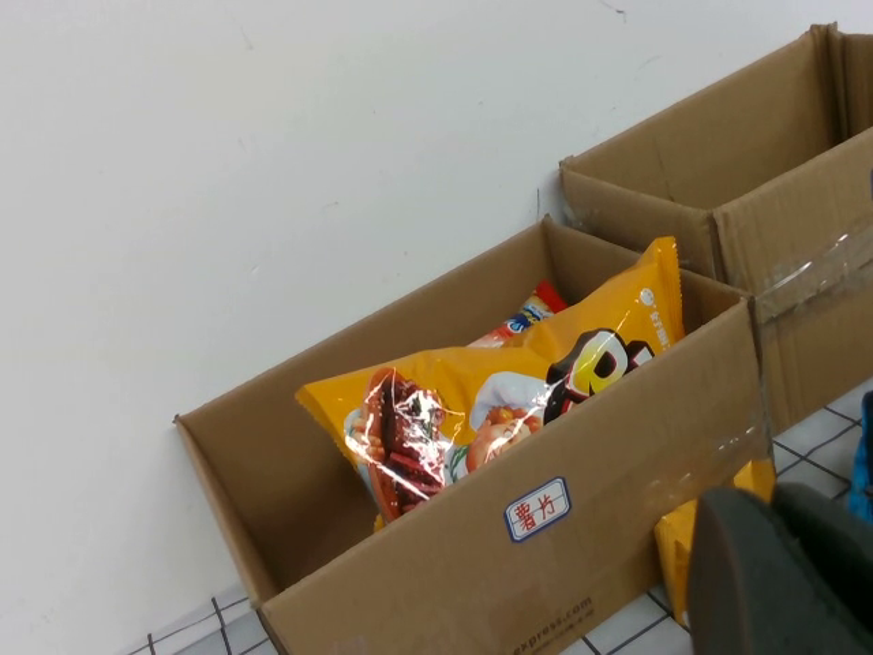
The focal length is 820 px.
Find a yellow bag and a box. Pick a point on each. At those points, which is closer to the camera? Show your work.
Yellow bag: pixel (419, 419), depth ≈ 44.3 cm
Box: pixel (750, 171), depth ≈ 70.2 cm
Compare the depths: 44.3 < 70.2
Answer: yellow bag
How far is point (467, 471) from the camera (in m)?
0.43
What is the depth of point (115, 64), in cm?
48.2
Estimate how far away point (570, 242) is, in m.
0.60
